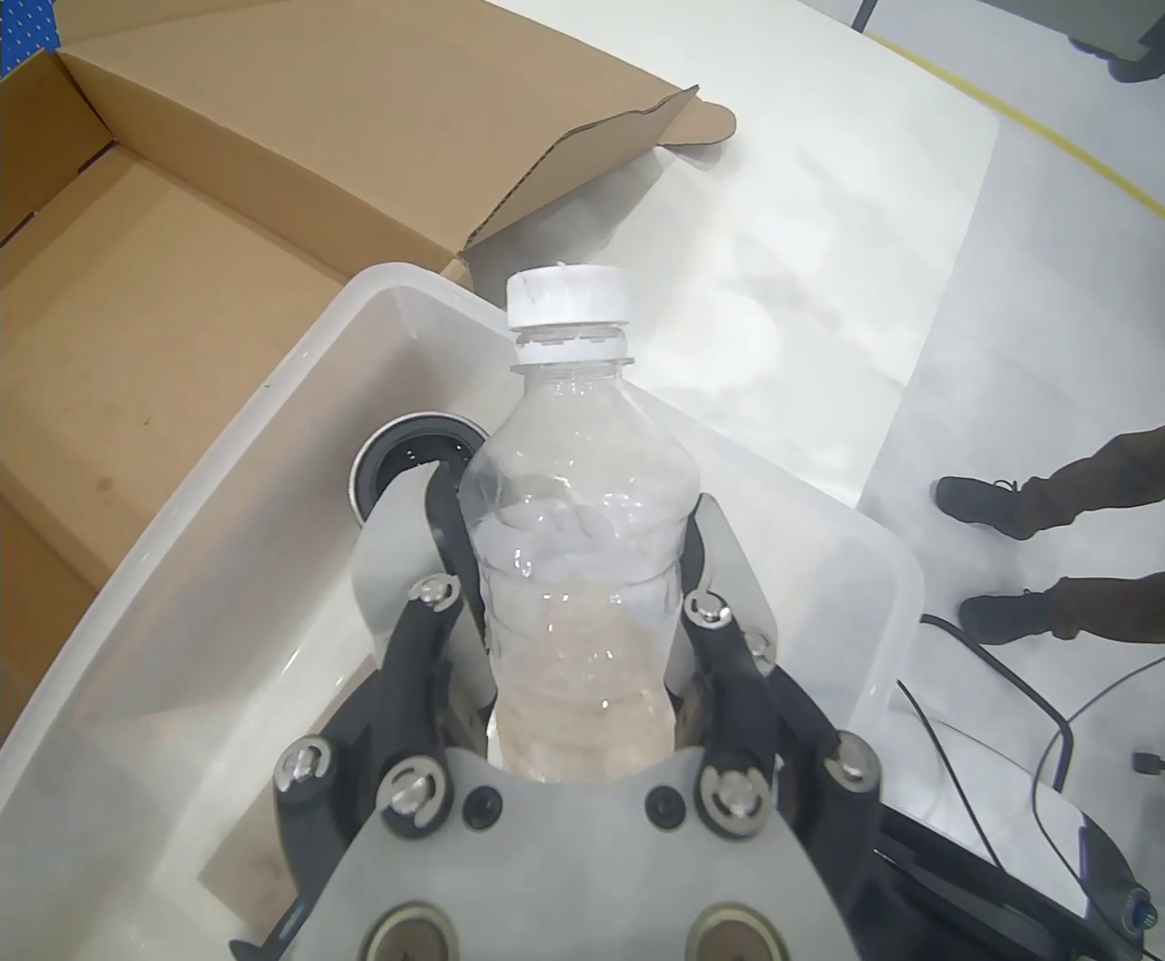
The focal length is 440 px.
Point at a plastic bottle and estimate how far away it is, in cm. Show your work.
Location: (576, 499)
Opposite edges: (463, 512), (683, 534)
Size in pixels = √((683 − 463)² + (534 − 512)²) = 221 px
Real size ≈ 5.7 cm
Distance from the camera = focal length × real size ÷ size in pixels = 440 × 5.7 ÷ 221 = 11.3 cm
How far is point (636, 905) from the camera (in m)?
0.05
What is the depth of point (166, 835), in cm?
16.9
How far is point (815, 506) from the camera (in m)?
0.13
